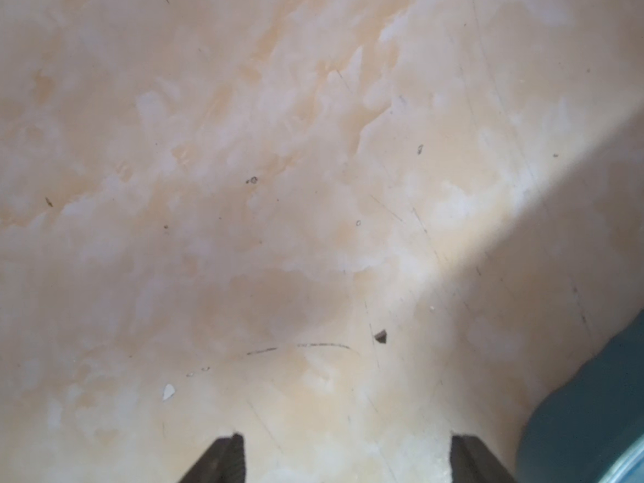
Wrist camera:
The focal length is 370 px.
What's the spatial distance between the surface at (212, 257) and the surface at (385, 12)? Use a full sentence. The segment joining the surface at (212, 257) and the surface at (385, 12) has a length of 13.0 centimetres.
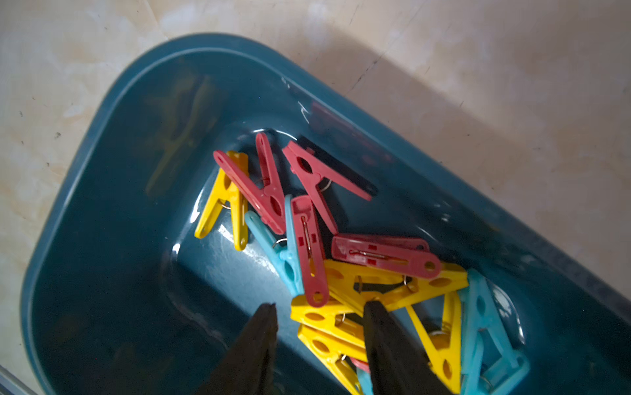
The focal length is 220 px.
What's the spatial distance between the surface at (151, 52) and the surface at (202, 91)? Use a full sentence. The segment joining the surface at (151, 52) and the surface at (202, 91) has a length of 2.2 centimetres.
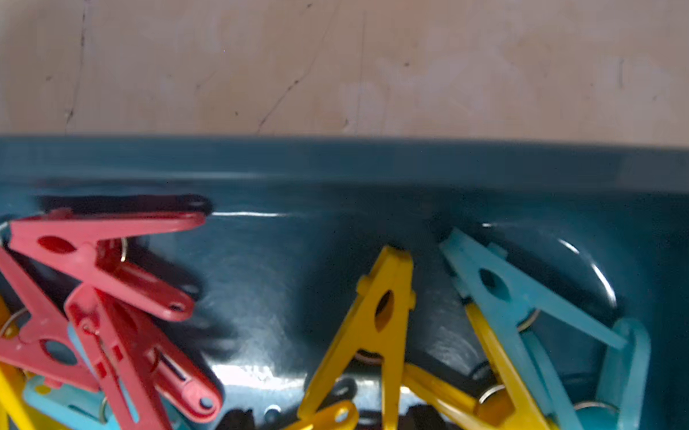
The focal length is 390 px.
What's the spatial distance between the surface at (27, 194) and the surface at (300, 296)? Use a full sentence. The segment joining the surface at (27, 194) and the surface at (300, 296) has a length of 8.7 centimetres.
